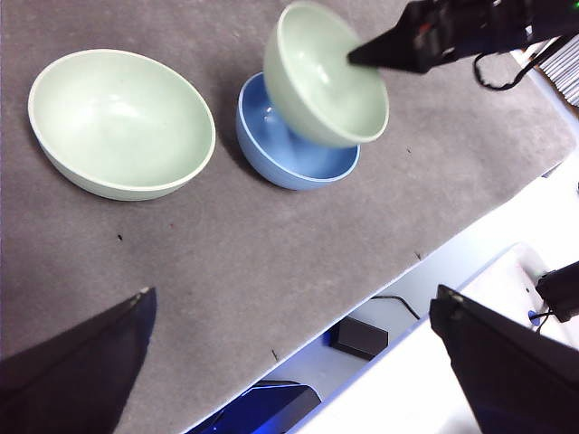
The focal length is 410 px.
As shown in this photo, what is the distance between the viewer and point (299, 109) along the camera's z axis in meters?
0.343

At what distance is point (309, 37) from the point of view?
41.6cm

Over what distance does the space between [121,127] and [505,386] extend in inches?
14.48

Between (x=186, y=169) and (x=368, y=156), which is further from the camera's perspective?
(x=368, y=156)

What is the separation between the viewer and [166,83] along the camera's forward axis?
1.227 ft

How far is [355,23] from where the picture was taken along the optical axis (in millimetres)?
675

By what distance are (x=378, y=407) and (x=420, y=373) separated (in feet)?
0.212

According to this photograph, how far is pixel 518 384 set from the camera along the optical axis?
0.299ft

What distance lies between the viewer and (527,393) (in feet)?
0.290

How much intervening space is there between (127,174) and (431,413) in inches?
14.25

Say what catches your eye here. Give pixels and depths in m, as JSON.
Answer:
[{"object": "black box", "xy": [359, 335], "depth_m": 1.311}]

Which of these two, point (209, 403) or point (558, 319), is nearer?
point (209, 403)

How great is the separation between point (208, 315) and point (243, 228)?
0.092m

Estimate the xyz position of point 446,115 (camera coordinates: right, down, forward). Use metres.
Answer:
(0.245, -0.167, 0.671)

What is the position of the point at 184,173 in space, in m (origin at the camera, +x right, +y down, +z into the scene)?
(-0.095, -0.038, 0.348)

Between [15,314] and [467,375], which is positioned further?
[15,314]

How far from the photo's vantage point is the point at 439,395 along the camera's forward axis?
0.413m

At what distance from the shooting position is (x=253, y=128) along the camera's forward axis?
43.9 centimetres
